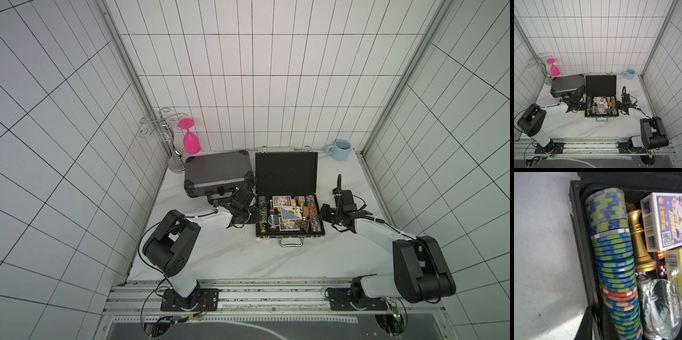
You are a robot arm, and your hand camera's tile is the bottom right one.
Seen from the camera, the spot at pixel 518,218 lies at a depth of 8.1 cm.
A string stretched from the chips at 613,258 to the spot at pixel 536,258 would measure 7.0 cm.
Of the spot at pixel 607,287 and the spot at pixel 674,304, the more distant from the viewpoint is the spot at pixel 674,304.
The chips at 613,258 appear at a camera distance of 8.0 cm.
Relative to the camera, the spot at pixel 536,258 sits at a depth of 8.7 cm.
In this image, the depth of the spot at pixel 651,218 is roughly 10.6 cm.
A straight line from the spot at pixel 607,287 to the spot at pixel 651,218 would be 8.3 cm long.
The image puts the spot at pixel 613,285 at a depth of 8.4 cm.
